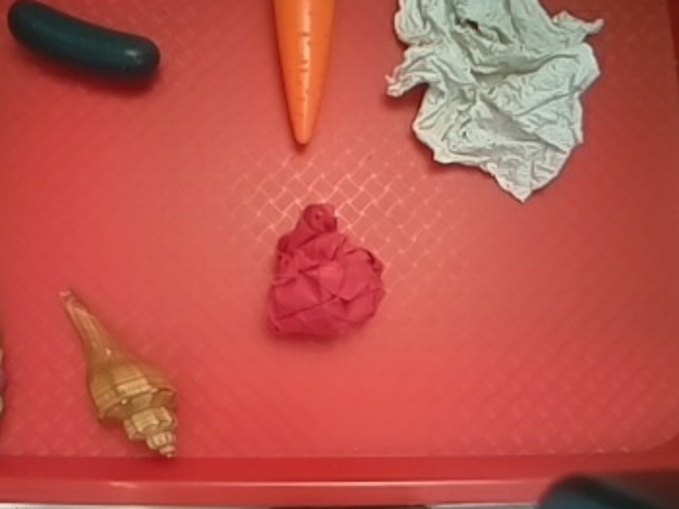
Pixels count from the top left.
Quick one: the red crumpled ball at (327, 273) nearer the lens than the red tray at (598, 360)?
yes
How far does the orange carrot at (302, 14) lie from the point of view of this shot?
around 27.8 cm
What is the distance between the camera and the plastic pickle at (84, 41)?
around 27.0 cm
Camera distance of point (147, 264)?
around 27.1 cm
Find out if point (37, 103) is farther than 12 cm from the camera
yes
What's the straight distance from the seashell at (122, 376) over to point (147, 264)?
around 5.4 cm
